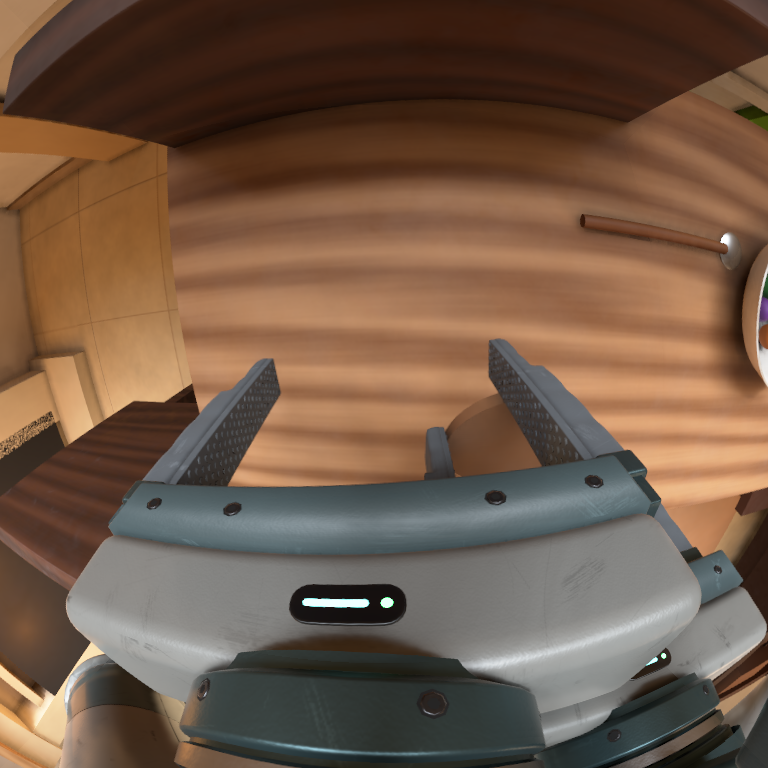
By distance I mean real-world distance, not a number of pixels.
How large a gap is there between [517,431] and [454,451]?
0.04m

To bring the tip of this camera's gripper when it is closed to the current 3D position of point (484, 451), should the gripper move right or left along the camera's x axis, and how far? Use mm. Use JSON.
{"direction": "right", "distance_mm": 65}

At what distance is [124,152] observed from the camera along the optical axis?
0.88 meters

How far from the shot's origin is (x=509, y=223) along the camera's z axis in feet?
0.86

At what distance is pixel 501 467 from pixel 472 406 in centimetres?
6.4

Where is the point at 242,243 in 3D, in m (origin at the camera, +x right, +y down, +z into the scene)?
(-0.130, -0.130, 0.293)

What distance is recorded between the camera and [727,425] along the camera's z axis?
29.4 cm

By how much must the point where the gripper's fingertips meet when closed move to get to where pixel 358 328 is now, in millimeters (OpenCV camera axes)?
(-21, -39, 103)

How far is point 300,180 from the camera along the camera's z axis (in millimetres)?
267

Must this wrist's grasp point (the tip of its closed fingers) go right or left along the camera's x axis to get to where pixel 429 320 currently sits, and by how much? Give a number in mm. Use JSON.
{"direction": "right", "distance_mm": 41}

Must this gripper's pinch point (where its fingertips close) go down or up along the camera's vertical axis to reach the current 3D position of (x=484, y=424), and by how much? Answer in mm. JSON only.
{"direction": "down", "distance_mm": 33}

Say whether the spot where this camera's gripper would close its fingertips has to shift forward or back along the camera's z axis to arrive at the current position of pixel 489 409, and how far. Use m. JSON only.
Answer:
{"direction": "back", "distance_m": 0.021}

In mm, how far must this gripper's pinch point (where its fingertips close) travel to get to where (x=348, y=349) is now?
117

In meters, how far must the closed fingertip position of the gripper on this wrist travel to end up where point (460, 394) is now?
0.14

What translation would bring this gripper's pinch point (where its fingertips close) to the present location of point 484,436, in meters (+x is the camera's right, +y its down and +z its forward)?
(0.061, 0.041, -0.003)

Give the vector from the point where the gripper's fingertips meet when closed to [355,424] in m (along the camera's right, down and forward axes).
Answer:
(-0.026, 0.050, 0.138)

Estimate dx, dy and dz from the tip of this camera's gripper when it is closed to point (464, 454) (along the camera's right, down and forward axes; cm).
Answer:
(5.2, 5.5, 1.0)

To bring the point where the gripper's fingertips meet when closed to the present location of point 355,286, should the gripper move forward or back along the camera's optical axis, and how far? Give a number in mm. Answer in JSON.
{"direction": "forward", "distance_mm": 89}

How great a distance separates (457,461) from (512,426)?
46 millimetres

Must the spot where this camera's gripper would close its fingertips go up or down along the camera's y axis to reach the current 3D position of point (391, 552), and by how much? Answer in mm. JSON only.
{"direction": "down", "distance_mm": 42}
